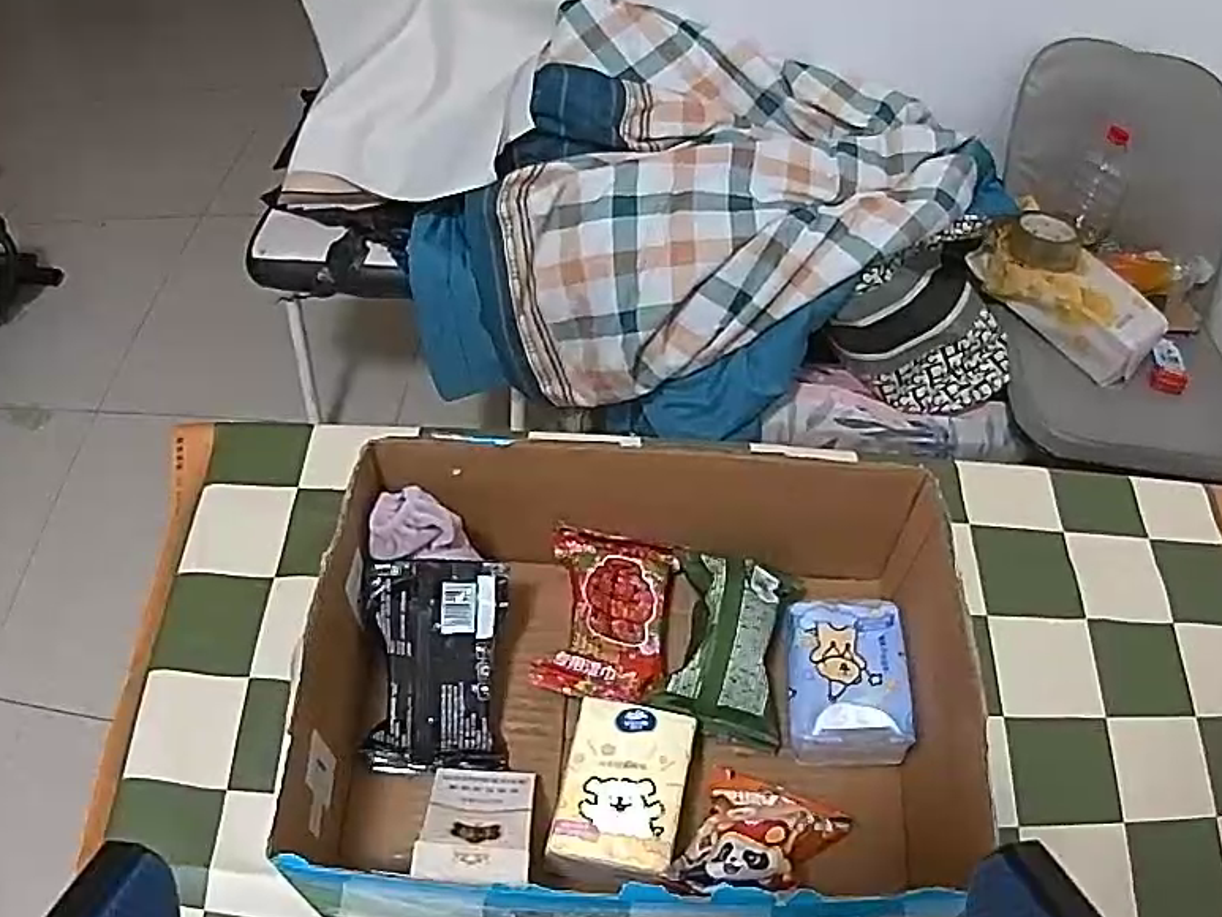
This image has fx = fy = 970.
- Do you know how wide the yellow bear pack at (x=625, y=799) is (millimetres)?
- about 63 millimetres
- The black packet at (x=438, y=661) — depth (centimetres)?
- about 52.7 centimetres
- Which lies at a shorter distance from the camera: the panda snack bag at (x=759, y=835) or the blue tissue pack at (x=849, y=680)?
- the panda snack bag
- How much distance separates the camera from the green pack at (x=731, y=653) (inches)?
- about 20.6 inches
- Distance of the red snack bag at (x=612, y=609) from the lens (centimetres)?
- about 55.7 centimetres
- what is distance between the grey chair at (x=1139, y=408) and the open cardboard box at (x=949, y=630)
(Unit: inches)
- about 33.2 inches
